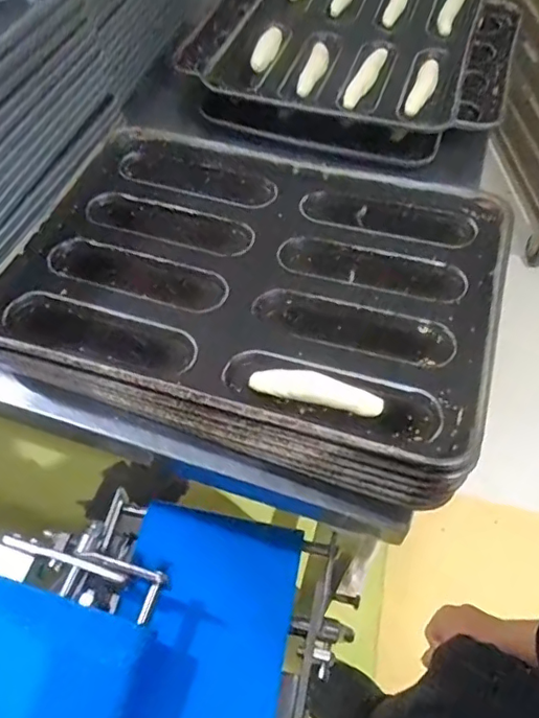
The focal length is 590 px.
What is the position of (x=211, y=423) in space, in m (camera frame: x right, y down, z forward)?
(-0.057, 0.064, 0.580)

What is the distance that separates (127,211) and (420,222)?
370 millimetres

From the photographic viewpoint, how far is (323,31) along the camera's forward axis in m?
1.07

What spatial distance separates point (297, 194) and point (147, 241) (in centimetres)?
20.8

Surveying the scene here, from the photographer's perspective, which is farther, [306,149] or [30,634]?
[306,149]

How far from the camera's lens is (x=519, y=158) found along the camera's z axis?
2.19m

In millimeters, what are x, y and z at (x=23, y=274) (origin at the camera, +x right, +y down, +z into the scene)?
(-279, -96, 663)

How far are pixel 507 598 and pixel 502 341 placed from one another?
3.444 feet

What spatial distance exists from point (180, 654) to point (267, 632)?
0.10m

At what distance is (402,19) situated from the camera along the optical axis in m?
1.04

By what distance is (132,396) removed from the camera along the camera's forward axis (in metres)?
0.59

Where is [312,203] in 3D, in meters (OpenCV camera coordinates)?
(0.055, -0.199, 0.747)

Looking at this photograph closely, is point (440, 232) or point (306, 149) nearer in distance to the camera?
point (440, 232)

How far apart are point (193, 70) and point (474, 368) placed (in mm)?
707

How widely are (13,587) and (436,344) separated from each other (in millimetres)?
519

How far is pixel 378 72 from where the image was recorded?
961mm

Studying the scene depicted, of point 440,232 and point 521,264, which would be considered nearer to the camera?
point 440,232

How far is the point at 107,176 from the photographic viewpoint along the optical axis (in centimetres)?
76.1

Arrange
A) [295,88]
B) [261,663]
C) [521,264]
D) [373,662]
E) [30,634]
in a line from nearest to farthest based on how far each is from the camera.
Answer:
1. [30,634]
2. [261,663]
3. [295,88]
4. [373,662]
5. [521,264]

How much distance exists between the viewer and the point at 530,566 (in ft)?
4.86

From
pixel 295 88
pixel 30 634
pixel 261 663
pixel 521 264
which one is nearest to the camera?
pixel 30 634

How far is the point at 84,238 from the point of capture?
70.8 cm

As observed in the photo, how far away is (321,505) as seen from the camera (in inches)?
23.56
